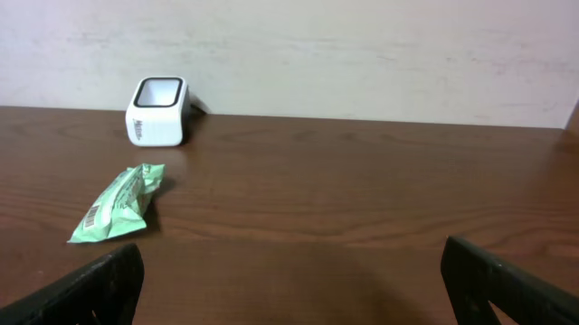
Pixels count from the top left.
Measured sideways from the fingers, the position of the green packet is 17.8 cm to the left.
Along the tool axis, the green packet sits beyond the tool tip by 17.4 cm.
